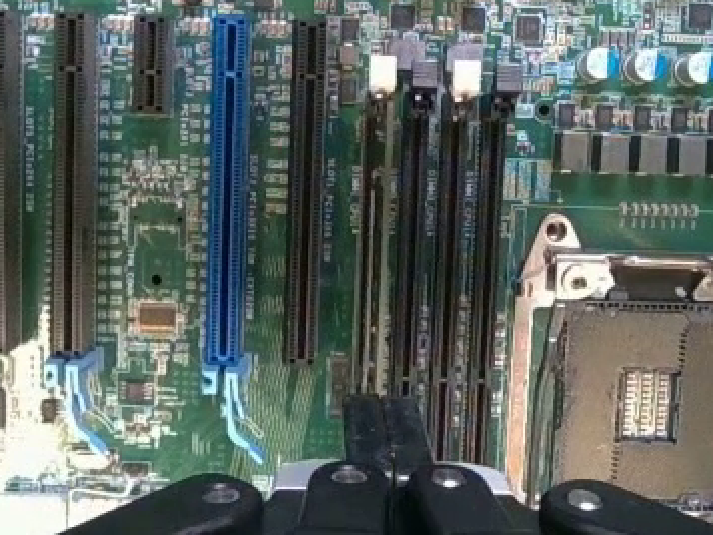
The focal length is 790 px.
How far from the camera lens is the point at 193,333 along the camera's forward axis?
21.4cm

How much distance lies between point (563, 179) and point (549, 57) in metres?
0.033

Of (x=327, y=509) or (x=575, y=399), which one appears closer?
(x=327, y=509)

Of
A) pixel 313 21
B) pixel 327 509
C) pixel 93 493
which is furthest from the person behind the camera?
pixel 93 493

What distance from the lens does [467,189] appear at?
0.211 m

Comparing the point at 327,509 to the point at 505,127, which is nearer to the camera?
the point at 327,509

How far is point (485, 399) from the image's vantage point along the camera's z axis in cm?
21.9

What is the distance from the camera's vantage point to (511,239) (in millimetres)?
215

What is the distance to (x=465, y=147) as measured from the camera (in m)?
0.207

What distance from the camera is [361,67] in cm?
20.5

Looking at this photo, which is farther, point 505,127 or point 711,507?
point 711,507

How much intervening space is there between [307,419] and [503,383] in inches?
2.14

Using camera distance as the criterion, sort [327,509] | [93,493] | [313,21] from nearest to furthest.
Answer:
[327,509] → [313,21] → [93,493]

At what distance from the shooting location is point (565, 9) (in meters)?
0.206

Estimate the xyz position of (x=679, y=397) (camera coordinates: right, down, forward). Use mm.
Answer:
(88, 35, 223)

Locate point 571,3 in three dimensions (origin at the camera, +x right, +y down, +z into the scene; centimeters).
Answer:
(5.7, -7.0, 20.6)

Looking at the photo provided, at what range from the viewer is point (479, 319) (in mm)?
216

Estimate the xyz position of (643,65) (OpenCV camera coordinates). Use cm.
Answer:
(7.4, -5.2, 20.2)

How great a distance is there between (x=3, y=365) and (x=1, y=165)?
2.20 inches

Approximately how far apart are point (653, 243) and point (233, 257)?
11.3cm

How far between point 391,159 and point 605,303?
0.229ft

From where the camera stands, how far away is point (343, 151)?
0.208 m

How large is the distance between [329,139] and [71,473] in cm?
11.6
